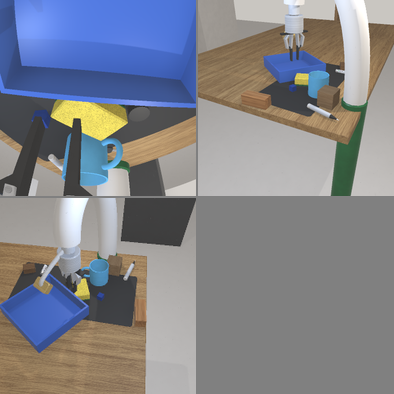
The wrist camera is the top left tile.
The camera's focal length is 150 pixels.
### would 12 cm of forward travel leave the gripper short of the key
no

### Which is closest to the gripper fingers — the sponge at (91, 117) or the mug?
the sponge

### Current distance from fingertips to the block at (44, 115)? [centimetres] Roughly is fine.
12 cm

### Robot self-check: advance 4 cm in gripper direction; still short of the cap?
yes

